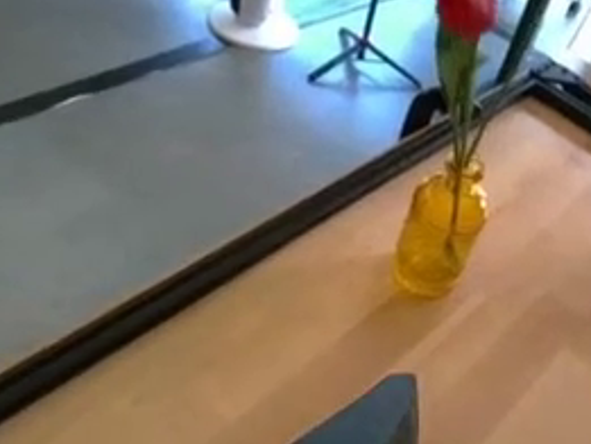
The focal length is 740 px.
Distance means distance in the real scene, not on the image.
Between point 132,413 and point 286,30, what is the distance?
6.893ft

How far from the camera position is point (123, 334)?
0.556 meters

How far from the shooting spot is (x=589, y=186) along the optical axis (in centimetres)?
80.5

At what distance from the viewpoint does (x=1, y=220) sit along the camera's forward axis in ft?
5.669

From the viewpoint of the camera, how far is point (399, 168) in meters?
0.758

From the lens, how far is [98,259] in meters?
1.693

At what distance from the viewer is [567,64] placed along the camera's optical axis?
3.264ft

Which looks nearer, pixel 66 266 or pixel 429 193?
pixel 429 193

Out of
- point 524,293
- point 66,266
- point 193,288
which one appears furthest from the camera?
point 66,266

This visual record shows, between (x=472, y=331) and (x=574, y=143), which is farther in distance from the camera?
(x=574, y=143)

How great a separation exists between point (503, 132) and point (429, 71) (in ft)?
5.662

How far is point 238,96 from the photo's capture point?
2223 mm

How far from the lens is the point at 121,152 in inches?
76.96

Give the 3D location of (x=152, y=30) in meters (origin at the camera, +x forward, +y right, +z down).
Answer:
(2.376, -0.405, -0.566)

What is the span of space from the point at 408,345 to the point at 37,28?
6.407ft

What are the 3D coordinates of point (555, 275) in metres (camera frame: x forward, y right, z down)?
(0.688, 0.255, 0.051)

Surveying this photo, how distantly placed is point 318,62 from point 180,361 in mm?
1990

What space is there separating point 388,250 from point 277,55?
182.5cm

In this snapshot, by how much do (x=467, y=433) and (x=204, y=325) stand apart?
0.716 ft

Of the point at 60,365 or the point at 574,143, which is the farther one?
the point at 574,143

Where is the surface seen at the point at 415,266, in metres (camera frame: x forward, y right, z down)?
(0.616, 0.103, 0.037)

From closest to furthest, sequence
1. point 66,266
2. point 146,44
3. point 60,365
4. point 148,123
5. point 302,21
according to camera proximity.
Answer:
1. point 60,365
2. point 66,266
3. point 148,123
4. point 146,44
5. point 302,21

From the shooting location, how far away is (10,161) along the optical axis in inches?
73.56
